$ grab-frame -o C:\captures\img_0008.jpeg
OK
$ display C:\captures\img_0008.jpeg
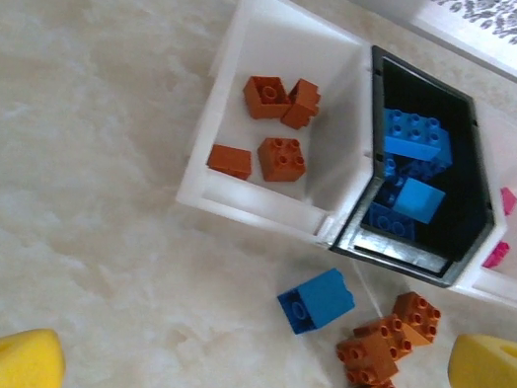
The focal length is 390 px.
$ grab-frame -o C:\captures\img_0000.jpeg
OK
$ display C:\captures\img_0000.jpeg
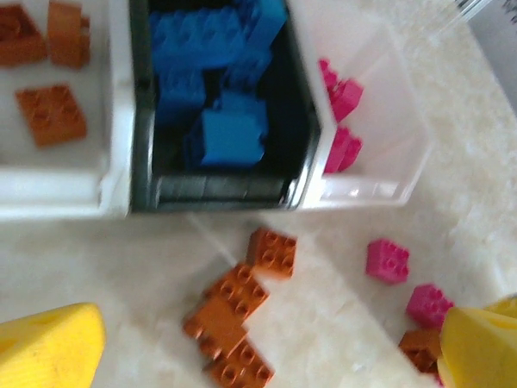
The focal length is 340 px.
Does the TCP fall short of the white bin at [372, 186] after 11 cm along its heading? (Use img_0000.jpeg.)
yes

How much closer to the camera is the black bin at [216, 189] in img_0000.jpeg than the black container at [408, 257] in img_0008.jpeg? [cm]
9

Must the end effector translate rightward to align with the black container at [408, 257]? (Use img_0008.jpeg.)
yes

